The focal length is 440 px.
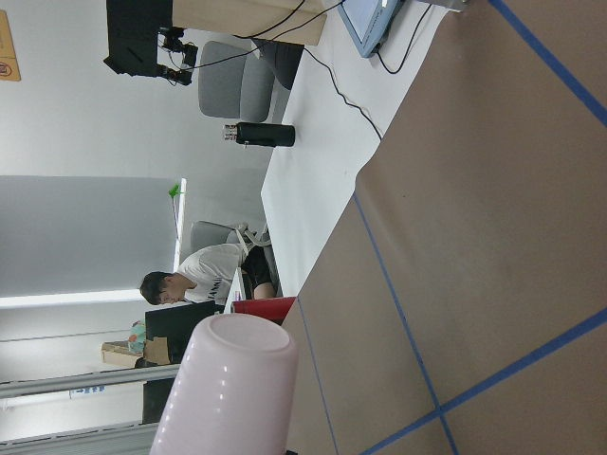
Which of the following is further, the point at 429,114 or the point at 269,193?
the point at 269,193

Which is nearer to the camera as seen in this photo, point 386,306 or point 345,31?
point 386,306

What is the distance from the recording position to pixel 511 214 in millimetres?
479

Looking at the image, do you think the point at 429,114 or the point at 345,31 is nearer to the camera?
the point at 429,114

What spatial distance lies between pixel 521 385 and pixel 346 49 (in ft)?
2.820

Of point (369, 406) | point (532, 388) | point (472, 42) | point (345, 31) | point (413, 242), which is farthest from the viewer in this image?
point (345, 31)

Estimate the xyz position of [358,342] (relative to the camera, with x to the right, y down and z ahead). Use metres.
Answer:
(0.102, 0.218, 0.820)

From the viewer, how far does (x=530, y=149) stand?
1.489 ft

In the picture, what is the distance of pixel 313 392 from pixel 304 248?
0.453 m

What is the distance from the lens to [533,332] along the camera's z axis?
455mm

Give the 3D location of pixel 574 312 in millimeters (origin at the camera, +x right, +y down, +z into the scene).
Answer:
(254, 81, 412)

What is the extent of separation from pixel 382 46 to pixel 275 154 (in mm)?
756

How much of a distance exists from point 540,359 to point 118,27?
1131 millimetres

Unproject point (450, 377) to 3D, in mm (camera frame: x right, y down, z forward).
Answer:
(192, 201, 580)

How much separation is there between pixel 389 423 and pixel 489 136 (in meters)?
0.489

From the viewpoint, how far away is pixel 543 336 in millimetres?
444

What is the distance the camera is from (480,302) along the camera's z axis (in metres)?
0.525

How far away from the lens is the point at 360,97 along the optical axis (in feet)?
3.312

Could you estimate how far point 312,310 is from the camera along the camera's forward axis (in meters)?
1.032

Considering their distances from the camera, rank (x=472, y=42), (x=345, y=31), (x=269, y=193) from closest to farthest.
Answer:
(x=472, y=42) → (x=345, y=31) → (x=269, y=193)

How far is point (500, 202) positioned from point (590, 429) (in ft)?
0.778

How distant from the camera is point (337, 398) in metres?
0.917

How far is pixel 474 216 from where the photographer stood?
532mm
